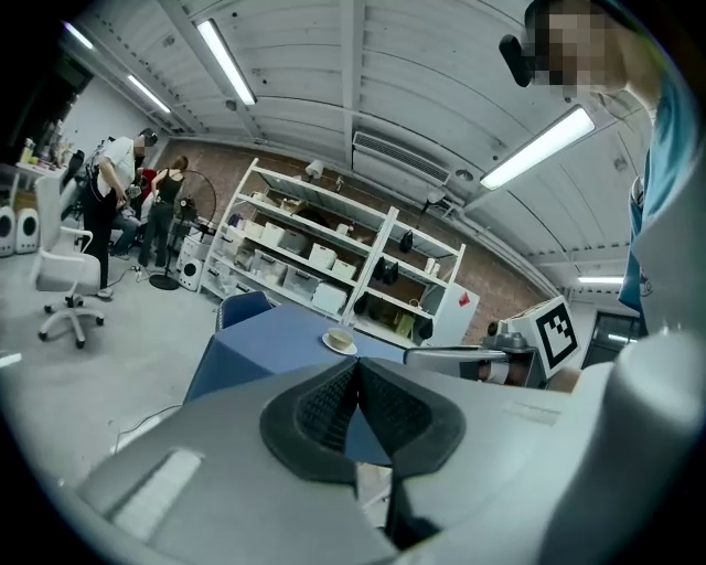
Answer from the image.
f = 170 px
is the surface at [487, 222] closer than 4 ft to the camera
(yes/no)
no

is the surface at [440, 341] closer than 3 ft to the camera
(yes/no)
no

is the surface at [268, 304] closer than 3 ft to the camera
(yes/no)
yes

